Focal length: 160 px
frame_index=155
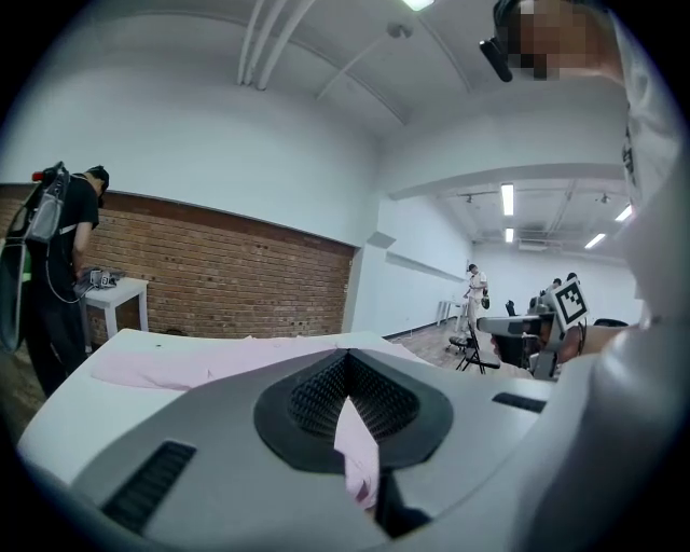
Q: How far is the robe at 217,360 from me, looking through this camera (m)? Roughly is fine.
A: 0.4
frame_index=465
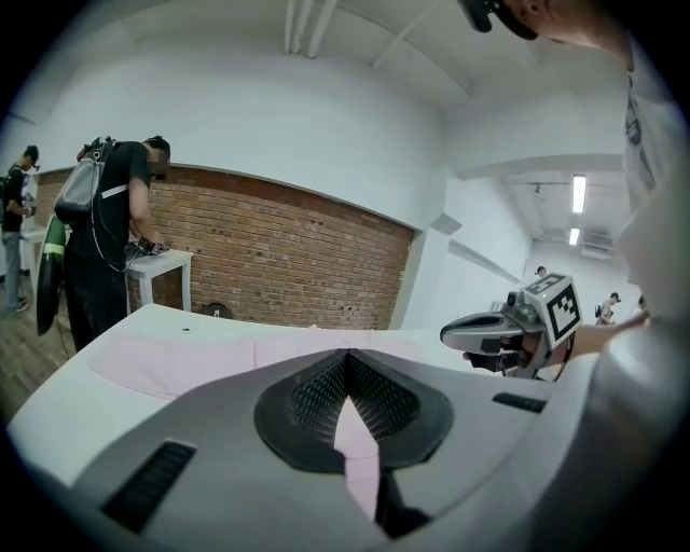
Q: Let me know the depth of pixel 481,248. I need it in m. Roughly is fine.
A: 2.2
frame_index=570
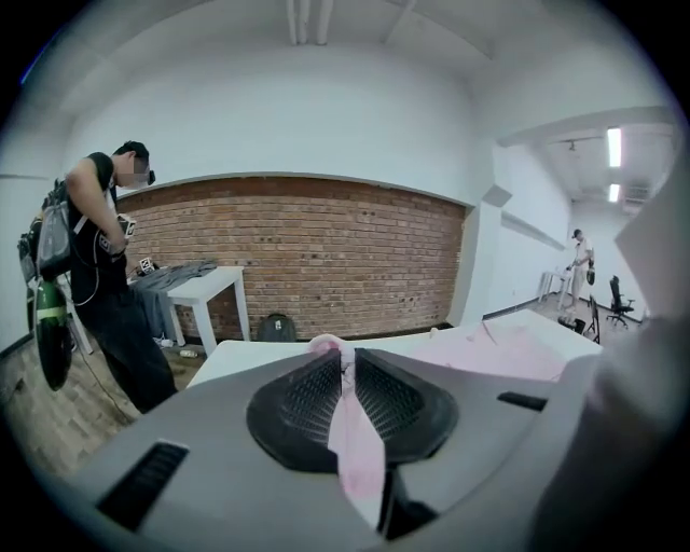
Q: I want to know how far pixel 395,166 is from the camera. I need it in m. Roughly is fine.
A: 1.1
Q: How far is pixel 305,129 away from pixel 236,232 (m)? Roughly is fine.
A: 0.9
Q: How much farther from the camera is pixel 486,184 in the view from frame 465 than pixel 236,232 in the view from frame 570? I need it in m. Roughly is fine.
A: 1.0
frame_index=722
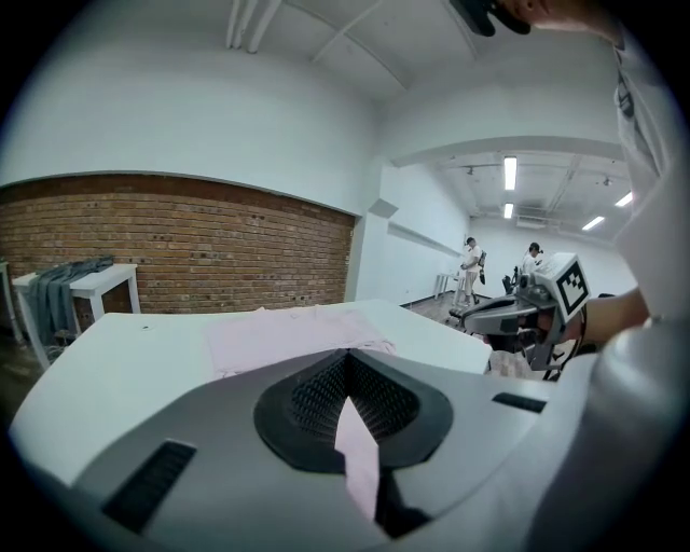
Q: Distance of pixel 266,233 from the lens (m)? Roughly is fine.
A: 1.3
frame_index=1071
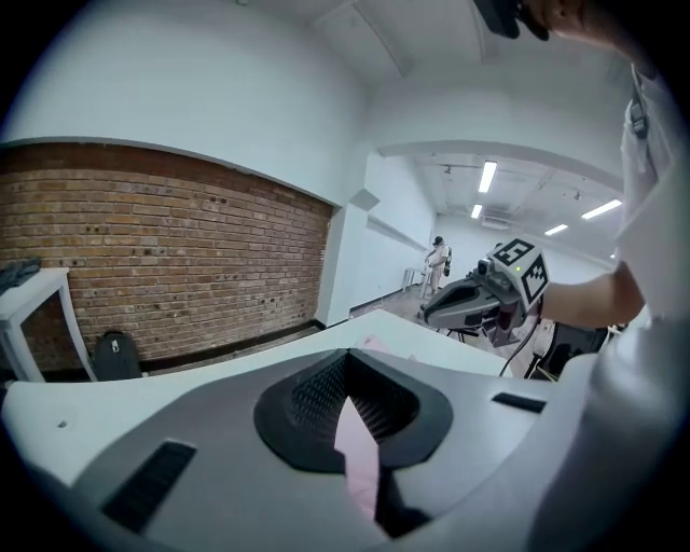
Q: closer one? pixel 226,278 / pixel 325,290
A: pixel 226,278
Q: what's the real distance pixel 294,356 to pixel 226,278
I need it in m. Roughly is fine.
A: 1.0
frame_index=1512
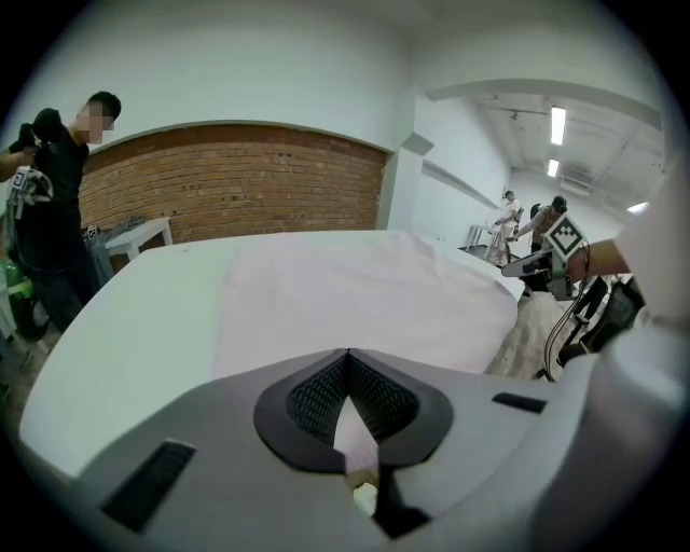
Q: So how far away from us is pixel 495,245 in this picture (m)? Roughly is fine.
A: 3.7
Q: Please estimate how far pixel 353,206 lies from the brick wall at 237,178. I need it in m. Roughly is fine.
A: 1.1
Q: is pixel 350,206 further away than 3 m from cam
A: no
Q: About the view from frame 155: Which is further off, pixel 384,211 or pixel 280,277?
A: pixel 384,211
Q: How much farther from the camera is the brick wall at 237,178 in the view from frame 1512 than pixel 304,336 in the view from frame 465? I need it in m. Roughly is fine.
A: 0.6
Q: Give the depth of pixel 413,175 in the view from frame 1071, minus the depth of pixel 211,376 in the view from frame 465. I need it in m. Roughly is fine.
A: 2.9
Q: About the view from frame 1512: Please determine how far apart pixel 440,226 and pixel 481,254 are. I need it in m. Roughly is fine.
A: 2.2
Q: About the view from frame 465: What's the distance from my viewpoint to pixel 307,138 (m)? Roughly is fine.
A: 1.0
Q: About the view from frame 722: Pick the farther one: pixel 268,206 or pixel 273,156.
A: pixel 268,206
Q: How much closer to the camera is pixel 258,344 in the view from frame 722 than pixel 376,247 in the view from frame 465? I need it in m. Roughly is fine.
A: 1.3
